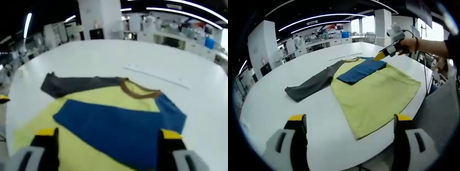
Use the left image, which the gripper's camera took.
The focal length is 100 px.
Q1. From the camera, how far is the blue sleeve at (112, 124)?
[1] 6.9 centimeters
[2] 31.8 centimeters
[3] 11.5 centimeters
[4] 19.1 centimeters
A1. 4

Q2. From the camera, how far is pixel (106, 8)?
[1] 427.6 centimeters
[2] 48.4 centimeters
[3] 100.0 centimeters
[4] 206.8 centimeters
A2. 4

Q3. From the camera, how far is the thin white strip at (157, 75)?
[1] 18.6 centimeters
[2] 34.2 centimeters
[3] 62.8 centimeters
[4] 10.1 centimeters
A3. 2

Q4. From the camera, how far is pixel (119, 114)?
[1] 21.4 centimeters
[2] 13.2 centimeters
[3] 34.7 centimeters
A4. 1

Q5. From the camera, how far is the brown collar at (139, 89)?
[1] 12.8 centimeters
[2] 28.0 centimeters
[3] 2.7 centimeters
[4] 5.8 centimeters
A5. 2

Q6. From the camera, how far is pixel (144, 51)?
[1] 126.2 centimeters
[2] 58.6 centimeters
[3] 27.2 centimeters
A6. 2

